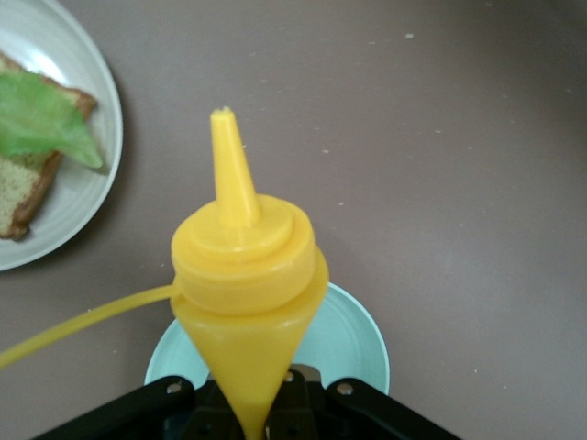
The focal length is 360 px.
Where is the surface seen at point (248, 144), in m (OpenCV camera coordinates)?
(-0.039, -0.063, 0.289)

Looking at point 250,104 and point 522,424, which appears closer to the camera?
point 250,104

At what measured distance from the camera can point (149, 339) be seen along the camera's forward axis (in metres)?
0.29

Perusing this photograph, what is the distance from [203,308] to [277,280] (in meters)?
0.02

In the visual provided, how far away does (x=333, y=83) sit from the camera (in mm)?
299

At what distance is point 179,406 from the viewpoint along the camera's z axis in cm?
10.5

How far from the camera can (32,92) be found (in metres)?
0.23

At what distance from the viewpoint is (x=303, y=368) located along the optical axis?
0.944 feet

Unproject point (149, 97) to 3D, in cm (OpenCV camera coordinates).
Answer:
(-11.3, -9.5, 27.1)

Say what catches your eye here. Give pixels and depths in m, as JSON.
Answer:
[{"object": "beige plate", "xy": [73, 211], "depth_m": 0.252}, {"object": "bottle", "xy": [243, 274], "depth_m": 0.085}]

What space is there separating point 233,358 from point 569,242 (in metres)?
0.40

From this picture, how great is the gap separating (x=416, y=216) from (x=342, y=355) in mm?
142

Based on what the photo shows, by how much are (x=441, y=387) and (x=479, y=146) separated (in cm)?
23.8

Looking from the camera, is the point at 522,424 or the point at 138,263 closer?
the point at 138,263

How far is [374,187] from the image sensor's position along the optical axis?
315 mm

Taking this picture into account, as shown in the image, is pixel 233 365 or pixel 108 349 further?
pixel 108 349

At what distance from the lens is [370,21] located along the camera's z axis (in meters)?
0.30

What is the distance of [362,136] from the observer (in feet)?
1.01
